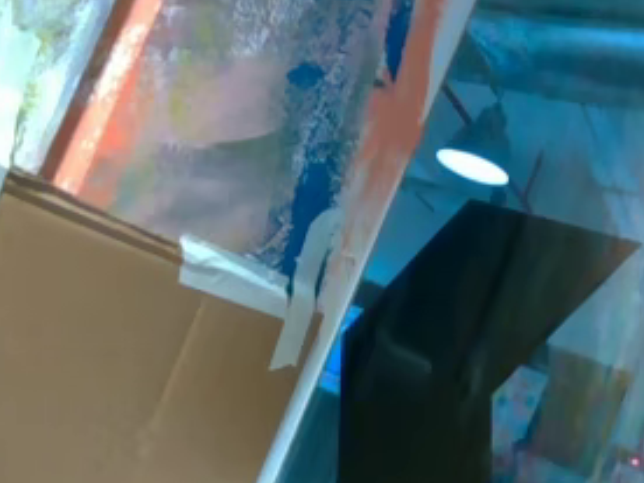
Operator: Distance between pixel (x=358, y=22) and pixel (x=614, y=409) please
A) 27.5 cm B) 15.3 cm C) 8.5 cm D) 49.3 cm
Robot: D)
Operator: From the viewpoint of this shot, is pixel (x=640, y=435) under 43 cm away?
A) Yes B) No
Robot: B)
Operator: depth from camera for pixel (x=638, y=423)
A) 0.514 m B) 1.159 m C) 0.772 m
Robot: C)
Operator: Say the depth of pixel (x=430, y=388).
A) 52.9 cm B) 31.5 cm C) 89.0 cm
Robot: C)
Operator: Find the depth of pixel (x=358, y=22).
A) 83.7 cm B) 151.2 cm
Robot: A)
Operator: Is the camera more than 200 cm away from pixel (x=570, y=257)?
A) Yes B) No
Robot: B)
